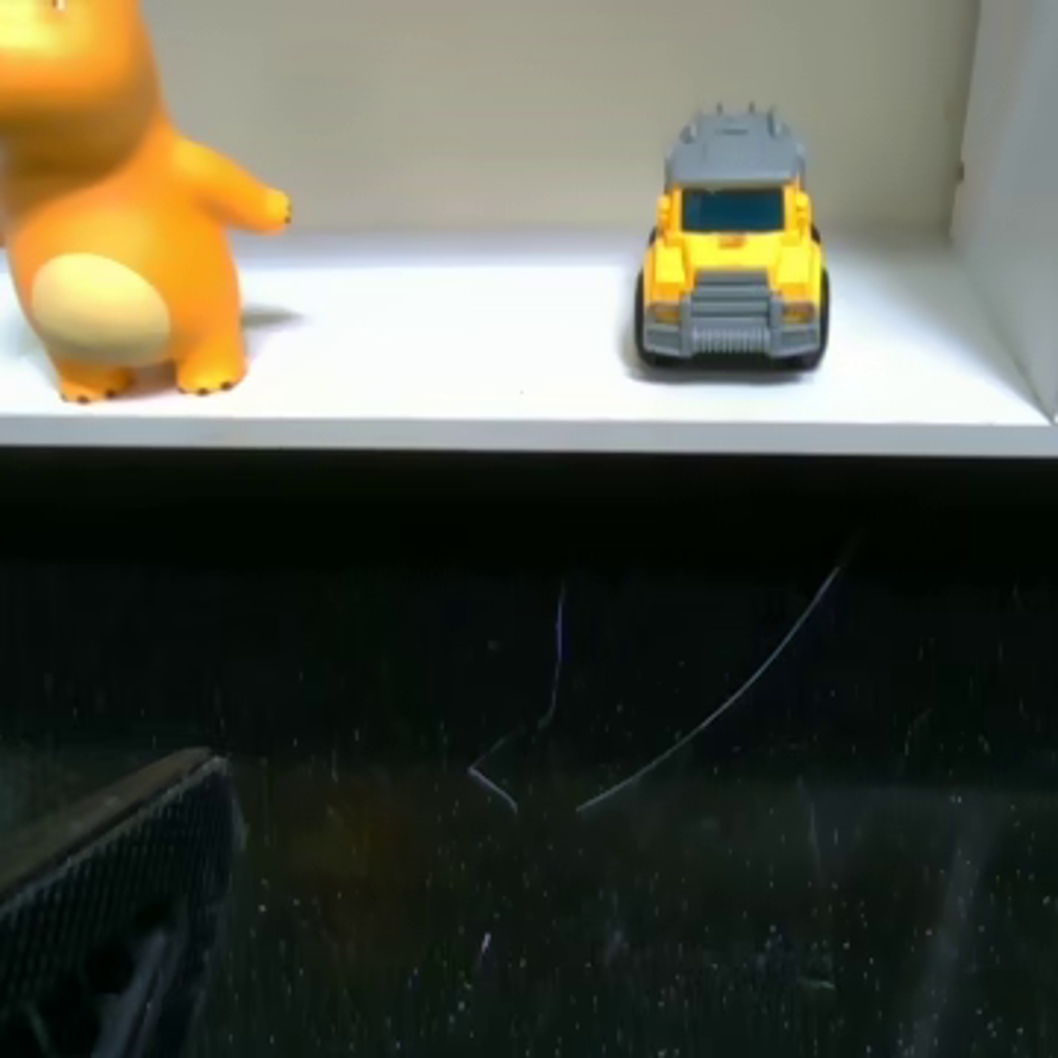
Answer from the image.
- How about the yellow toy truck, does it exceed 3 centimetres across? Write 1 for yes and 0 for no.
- 1
